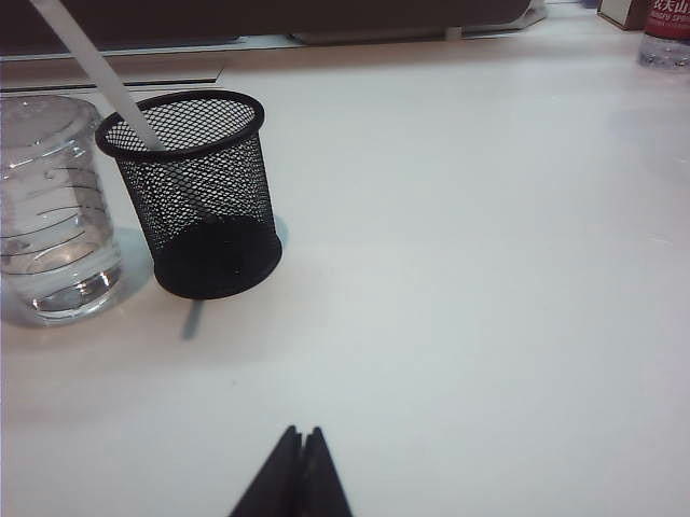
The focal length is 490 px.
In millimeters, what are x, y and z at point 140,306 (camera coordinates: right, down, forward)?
(-127, 30, 298)

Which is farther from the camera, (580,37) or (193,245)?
(580,37)

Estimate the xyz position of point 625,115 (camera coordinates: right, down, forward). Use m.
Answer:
(0.275, -0.141, 0.493)

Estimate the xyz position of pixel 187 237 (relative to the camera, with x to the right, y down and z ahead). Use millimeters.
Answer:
(-94, -11, 282)

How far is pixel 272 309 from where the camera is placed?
0.292m

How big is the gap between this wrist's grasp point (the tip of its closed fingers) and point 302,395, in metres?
0.152

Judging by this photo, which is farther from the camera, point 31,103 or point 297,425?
point 31,103

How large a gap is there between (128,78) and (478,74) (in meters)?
0.441

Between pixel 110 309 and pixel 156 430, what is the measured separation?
9.8 cm

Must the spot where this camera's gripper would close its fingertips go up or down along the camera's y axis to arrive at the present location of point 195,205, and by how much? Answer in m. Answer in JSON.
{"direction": "up", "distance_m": 0.065}

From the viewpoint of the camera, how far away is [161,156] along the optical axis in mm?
245

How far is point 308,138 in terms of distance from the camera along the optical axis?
477mm

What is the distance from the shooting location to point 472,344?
267mm

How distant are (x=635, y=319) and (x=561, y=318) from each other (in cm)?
4.1

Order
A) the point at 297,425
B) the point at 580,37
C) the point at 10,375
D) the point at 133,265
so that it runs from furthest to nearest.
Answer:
the point at 580,37 → the point at 133,265 → the point at 10,375 → the point at 297,425

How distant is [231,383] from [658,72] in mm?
616

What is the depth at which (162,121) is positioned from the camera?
0.960 ft

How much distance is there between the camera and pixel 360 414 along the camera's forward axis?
0.235m

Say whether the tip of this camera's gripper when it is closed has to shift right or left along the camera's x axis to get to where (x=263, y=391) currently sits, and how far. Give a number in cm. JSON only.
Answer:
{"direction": "left", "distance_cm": 3.5}

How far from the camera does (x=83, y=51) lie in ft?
0.649

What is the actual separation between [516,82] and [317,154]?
28.1 cm

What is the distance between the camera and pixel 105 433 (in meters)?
0.231

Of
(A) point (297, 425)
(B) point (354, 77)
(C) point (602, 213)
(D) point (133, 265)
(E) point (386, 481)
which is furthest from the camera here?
(B) point (354, 77)

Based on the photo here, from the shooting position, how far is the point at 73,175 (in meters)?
0.253

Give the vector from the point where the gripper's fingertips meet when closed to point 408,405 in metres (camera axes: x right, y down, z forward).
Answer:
(0.036, 0.035, 0.142)

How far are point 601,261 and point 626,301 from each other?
37 millimetres

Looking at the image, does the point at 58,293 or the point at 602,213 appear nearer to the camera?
the point at 58,293
